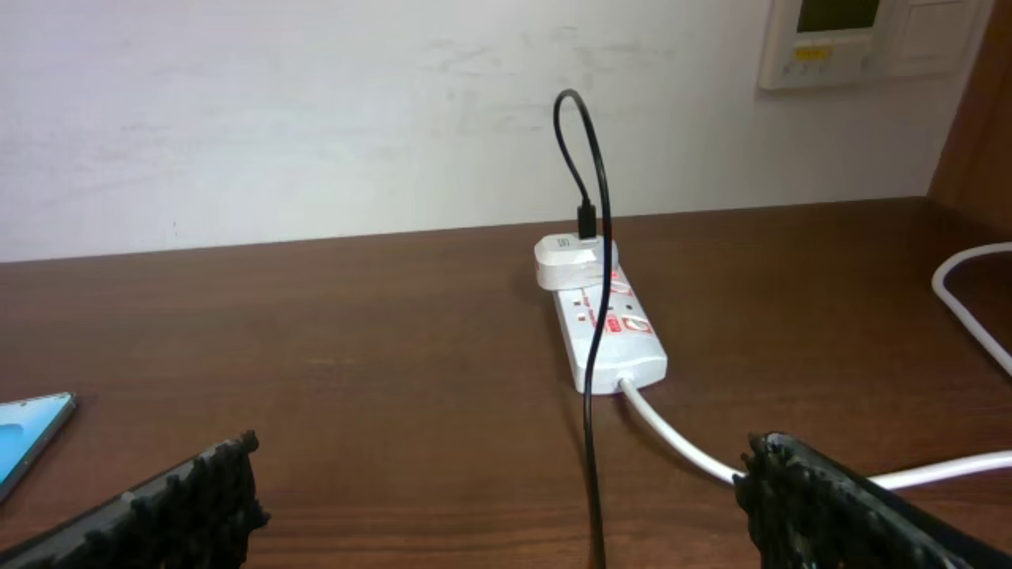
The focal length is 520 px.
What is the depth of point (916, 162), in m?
0.606
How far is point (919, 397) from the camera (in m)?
0.336
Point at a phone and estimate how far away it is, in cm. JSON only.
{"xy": [33, 418], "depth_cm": 35.7}
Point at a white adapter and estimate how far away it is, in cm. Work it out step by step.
Pixel: (571, 255)
Edge pixels: (538, 262), (603, 262)
Apparent span = 603 - 538 = 65 px
Actual span ≈ 5.4 cm
Distance from the camera = focal length × actual span / apparent span = 520 × 5.4 / 65 = 43.2 cm
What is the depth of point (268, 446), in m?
0.333
